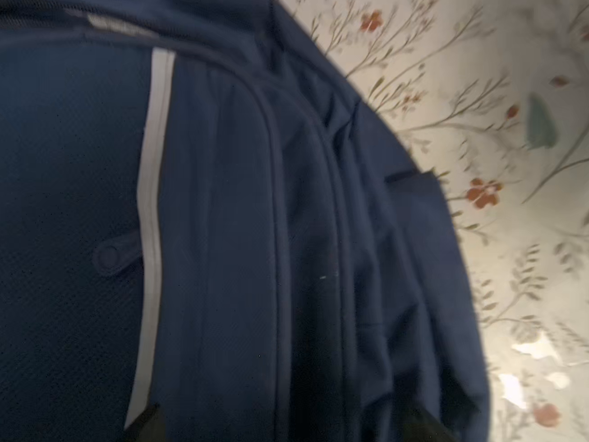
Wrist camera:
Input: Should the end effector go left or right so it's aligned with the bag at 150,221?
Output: left
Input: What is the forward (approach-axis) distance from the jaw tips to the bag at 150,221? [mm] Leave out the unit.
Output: 43
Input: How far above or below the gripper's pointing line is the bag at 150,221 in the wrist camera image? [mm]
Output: up 45
